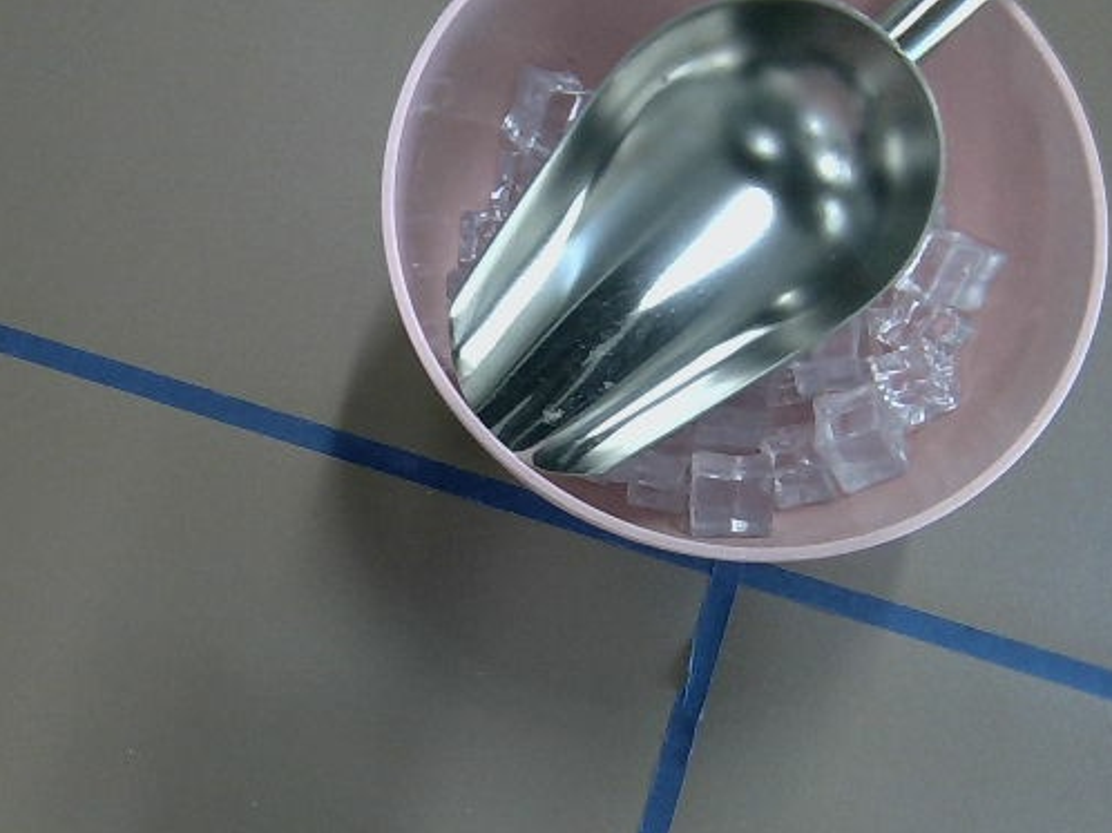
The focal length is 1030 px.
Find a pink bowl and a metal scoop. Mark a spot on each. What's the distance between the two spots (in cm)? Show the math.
Pink bowl: at (420, 219), depth ≈ 31.8 cm
Metal scoop: at (715, 197), depth ≈ 30.3 cm
Gap in the image plane ≈ 8.7 cm
Depth gap = 31.8 − 30.3 = 1.5 cm
Straight-line distance = √(gap in the image plane² + depth gap²) = √(8.7² + 1.5²) = 8.8 cm
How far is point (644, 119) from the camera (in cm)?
30.2
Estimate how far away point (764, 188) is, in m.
0.301
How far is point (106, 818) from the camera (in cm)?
35.4
